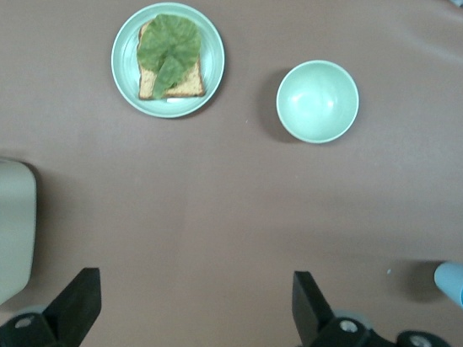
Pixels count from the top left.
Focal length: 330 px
**Ignoring how they appear in the image, which is smaller: the pale green bowl at pixel (317, 94) or the sandwich plate at pixel (126, 71)?**
The pale green bowl

**The sandwich plate at pixel (126, 71) doesn't move. Which way, right or left, does the pale green bowl at pixel (317, 94) need to travel in the image to reach it?**
Left

